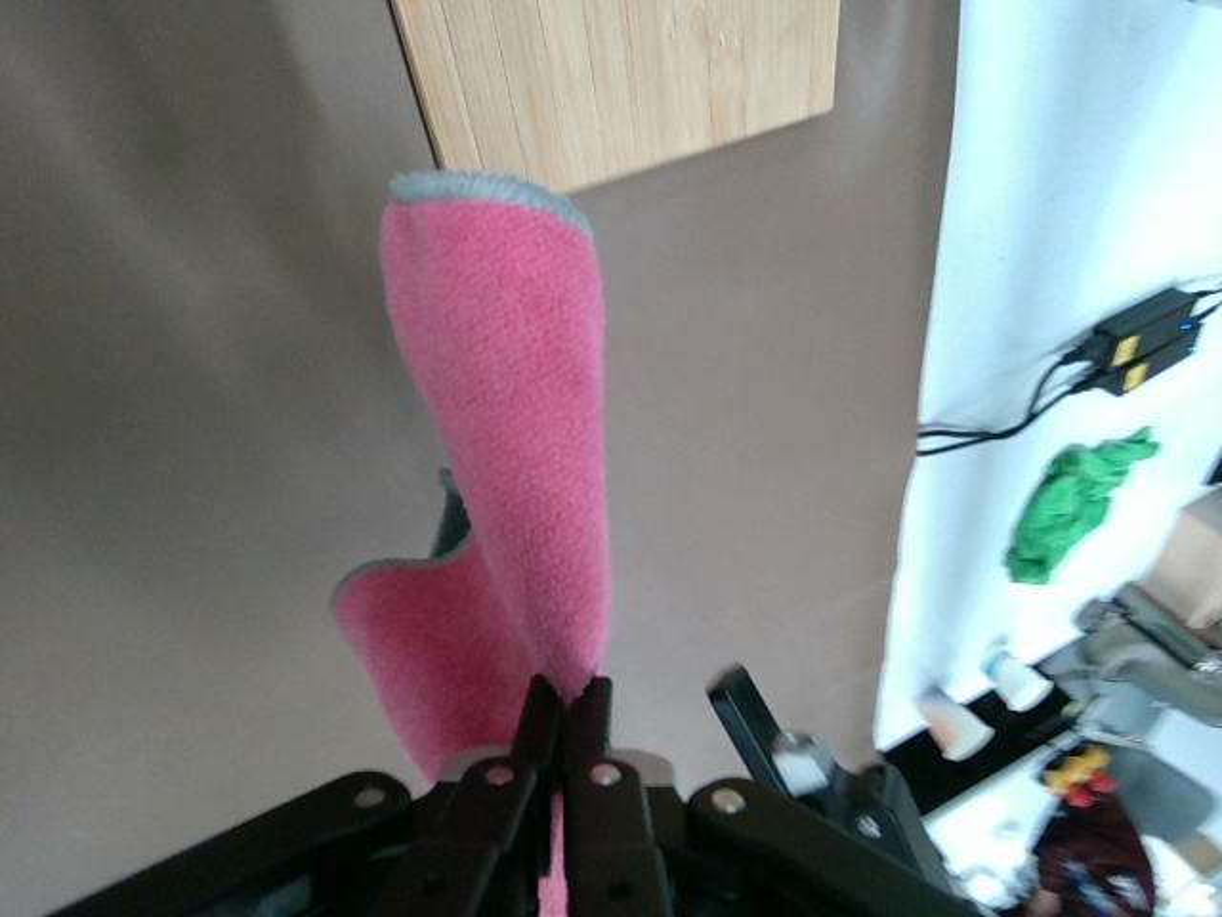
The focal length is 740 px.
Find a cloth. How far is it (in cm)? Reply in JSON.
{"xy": [1072, 501], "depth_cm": 94.6}
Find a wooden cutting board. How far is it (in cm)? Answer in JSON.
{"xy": [566, 94], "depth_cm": 37.7}
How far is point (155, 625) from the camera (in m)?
0.473
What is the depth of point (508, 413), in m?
0.142
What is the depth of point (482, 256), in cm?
13.5
